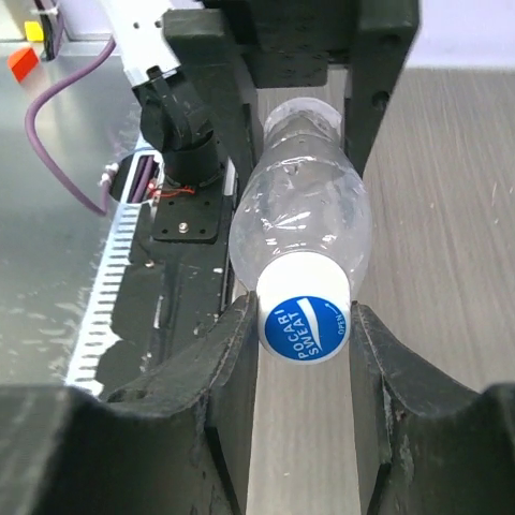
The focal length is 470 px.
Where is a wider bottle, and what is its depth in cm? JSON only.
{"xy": [300, 227], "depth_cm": 16.9}
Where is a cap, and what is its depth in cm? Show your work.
Position in the image: (304, 284)
Opposite edges: (303, 251), (303, 363)
Apparent span = 363 - 251 = 112 px
Actual span ≈ 3.5 cm
Distance = focal length × actual span / apparent span = 470 × 3.5 / 112 = 14.7 cm
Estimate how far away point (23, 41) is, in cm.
70.3
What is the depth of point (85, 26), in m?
0.724
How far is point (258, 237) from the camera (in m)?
0.173
